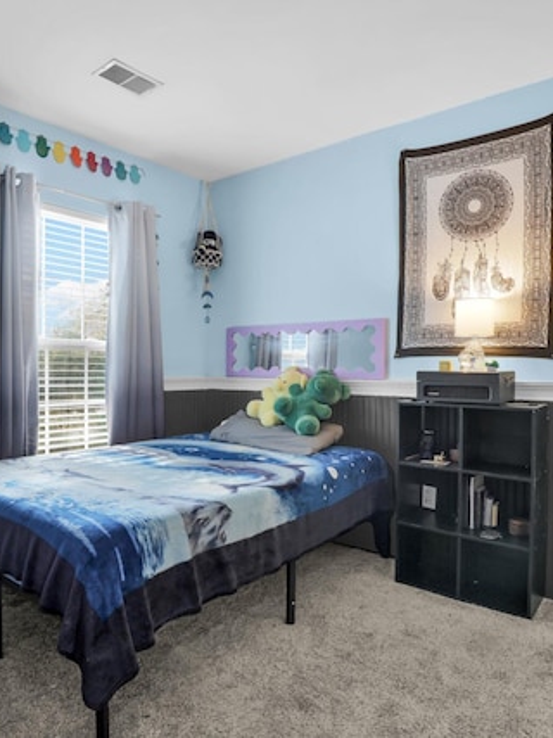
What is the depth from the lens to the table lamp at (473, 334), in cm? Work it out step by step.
Edges: (475, 296), (475, 372)
Physical size across the view: about 37.6 cm
Size in pixels = 372 - 296 = 76 px
Focal length: about 540 px
Distance from the camera = focal length * physical size / size in pixels = 540 * 37.6 / 76 = 267.2 cm
